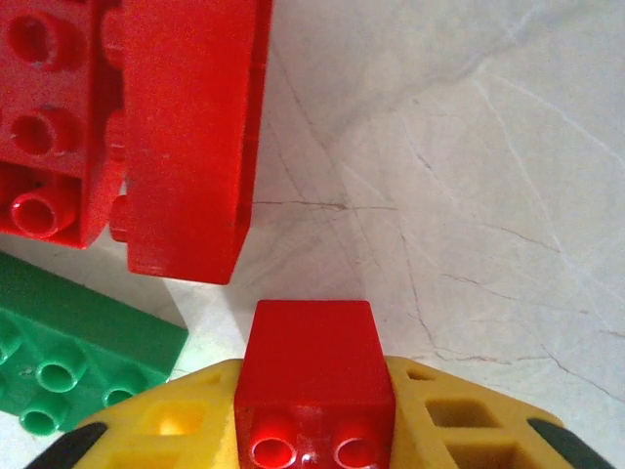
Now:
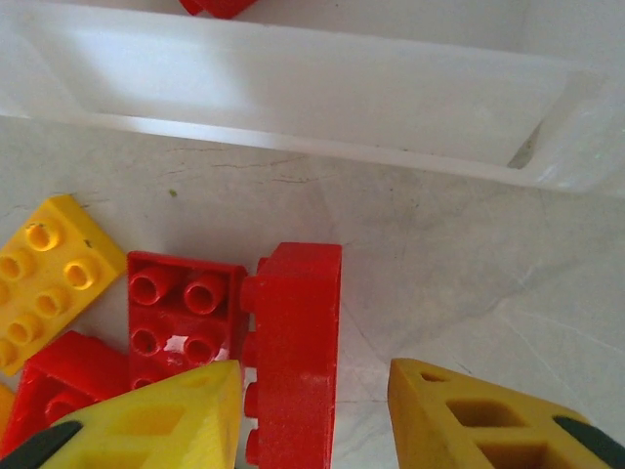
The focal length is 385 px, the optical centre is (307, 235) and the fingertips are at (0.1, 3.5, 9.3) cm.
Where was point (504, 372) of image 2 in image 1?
[468, 168]
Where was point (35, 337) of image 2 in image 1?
out of view
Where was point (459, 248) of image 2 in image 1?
out of view
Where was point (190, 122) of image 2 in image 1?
out of view
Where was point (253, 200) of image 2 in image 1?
out of view
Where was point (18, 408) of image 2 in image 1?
out of view
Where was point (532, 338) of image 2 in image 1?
[510, 121]
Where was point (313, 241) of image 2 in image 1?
out of view
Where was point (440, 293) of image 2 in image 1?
[407, 42]
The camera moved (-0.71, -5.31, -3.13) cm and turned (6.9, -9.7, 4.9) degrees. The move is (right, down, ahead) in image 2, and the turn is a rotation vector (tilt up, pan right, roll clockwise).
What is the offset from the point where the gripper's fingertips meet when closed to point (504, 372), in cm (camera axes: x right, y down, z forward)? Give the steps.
In image 1: (468, 168)
Lens distortion: small
Without the rotation = (468, 168) rotated by (-6.9, 9.7, -4.9) degrees = (543, 194)
Shift in y = 194 − 372 = -178 px
Pixels from centre = 194 − 235 = -41 px
Depth = (focal length × move down − pixels from centre × move ahead) ÷ shift = (385 × (-5.31) − (-41) × (-3.13)) ÷ (-178) = (-2044.35 − 128.33) ÷ (-178) = -2172.68 ÷ (-178) = 12.2 cm
Right of the camera = (x − centre x) × depth ÷ focal length = (504 − 307) × 12.2 ÷ 385 = 6.2 cm
Down from the camera = (y − centre y) × depth ÷ focal length = (372 − 235) × 12.2 ÷ 385 = 4.3 cm
From the fingertips = (right, down, depth) − fingertips = (6.2, 4.3, 12.2) − (0.1, 3.5, 9.3) = (6.1, 0.8, 2.9) cm
Between the fingers? no
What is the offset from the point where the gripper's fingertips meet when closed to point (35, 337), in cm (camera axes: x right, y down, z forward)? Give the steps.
In image 1: out of view, so can't triangulate
Estimated depth ≈ 12.6 cm
Right of the camera = (x − centre x) × depth ÷ focal length = (35 − 307) × 12.6 ÷ 385 = -8.9 cm
Down from the camera = (y − centre y) × depth ÷ focal length = (337 − 235) × 12.6 ÷ 385 = 3.3 cm
From the fingertips = (right, down, depth) − fingertips = (-8.9, 3.3, 12.6) − (0.1, 3.5, 9.3) = (-9.0, -0.2, 3.3) cm
Between the fingers? no
